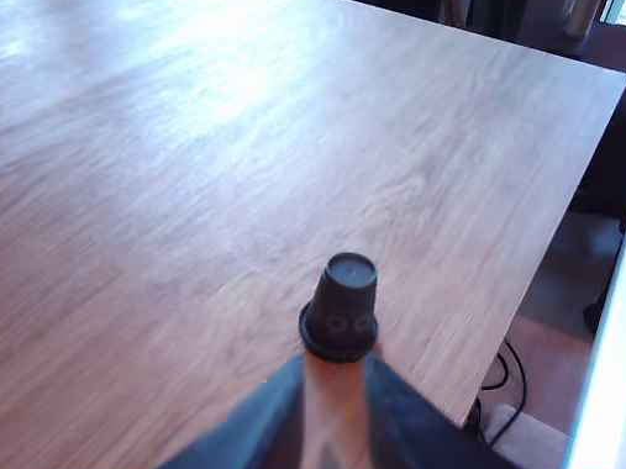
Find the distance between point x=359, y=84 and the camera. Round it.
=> 46 cm
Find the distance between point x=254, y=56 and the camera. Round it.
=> 49 cm
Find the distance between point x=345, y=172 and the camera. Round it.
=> 36 cm
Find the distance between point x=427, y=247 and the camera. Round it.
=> 31 cm
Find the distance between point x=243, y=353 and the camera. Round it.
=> 25 cm
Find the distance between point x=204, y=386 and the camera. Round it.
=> 23 cm
